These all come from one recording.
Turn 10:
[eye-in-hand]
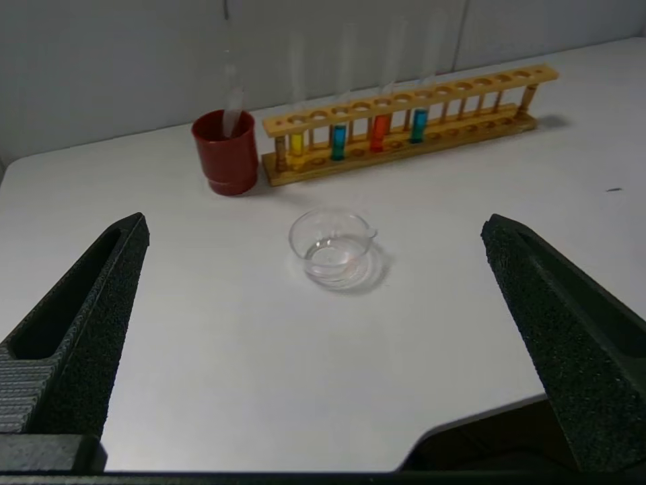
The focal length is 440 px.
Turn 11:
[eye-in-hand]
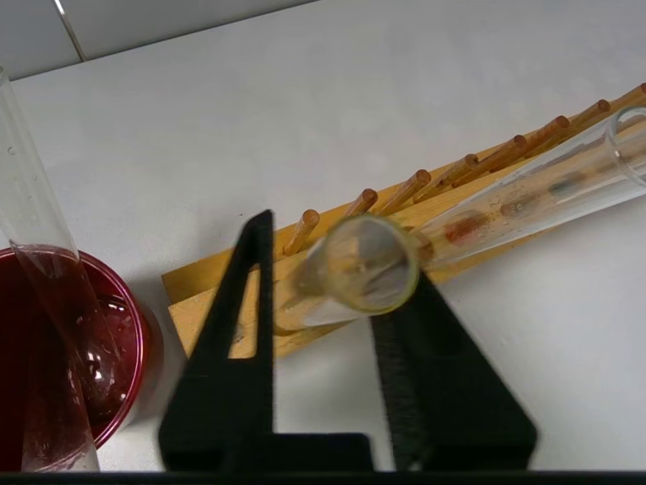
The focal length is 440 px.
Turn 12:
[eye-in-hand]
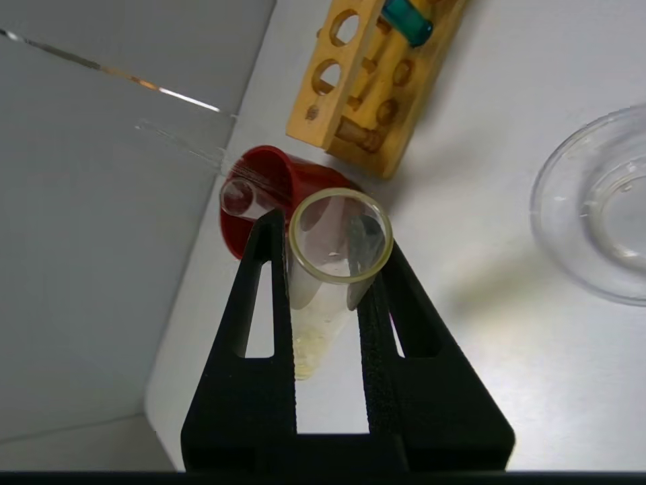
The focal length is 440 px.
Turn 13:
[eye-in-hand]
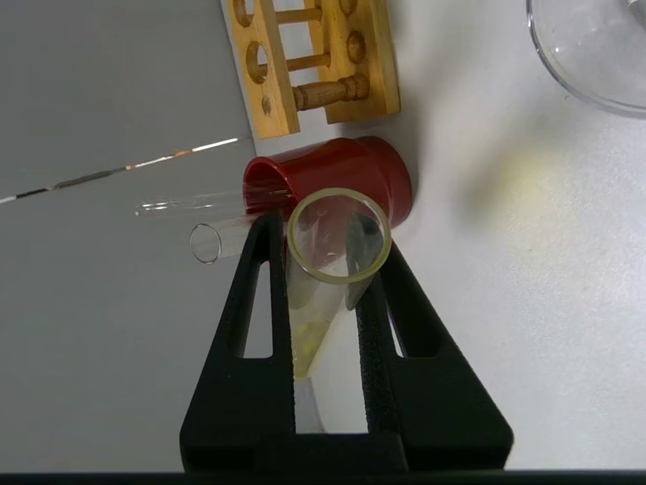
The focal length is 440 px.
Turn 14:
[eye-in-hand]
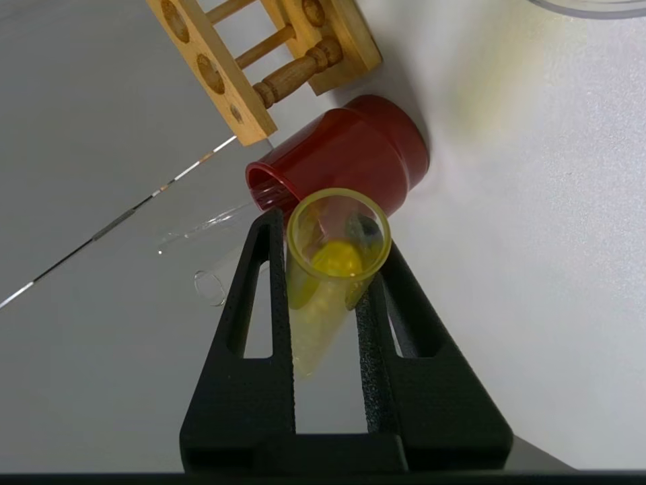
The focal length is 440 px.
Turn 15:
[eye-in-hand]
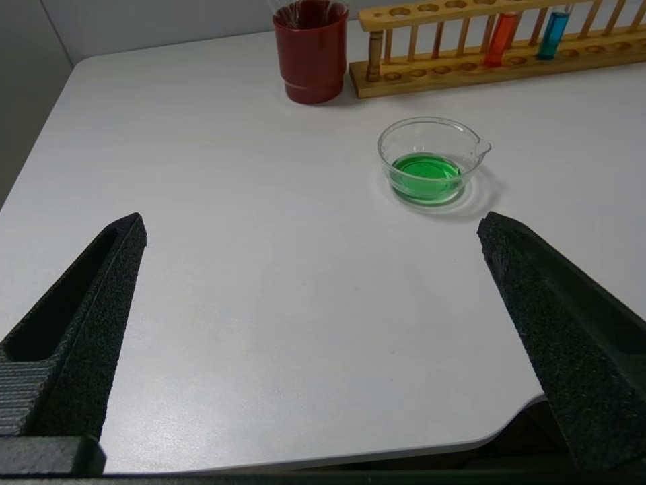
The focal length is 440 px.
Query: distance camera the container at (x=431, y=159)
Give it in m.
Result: 0.421 m
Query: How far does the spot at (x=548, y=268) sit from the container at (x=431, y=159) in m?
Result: 0.334 m
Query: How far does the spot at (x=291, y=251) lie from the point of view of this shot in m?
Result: 0.360 m
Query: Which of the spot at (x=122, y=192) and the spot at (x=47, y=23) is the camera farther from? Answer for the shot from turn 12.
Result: The spot at (x=122, y=192)
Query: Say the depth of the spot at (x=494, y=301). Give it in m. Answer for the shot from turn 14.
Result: 0.328 m
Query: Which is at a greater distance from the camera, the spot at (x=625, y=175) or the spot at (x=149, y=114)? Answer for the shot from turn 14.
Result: The spot at (x=149, y=114)
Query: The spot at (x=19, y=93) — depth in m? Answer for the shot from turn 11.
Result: 0.254 m
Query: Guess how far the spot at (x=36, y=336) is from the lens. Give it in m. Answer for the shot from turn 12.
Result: 0.423 m
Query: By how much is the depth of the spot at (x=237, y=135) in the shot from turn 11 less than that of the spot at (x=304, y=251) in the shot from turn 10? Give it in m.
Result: 0.221 m
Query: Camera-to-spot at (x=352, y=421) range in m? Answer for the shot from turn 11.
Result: 0.247 m
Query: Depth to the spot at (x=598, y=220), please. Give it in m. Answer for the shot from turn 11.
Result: 0.318 m
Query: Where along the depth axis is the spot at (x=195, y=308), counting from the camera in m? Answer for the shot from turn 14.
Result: 0.435 m
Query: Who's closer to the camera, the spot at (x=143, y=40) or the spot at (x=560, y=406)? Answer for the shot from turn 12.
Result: The spot at (x=560, y=406)
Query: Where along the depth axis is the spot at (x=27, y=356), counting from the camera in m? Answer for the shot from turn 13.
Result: 0.369 m
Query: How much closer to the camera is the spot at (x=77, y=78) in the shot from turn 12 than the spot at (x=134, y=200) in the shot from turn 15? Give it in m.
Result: 0.057 m
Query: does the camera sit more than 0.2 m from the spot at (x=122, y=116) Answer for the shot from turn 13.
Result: Yes
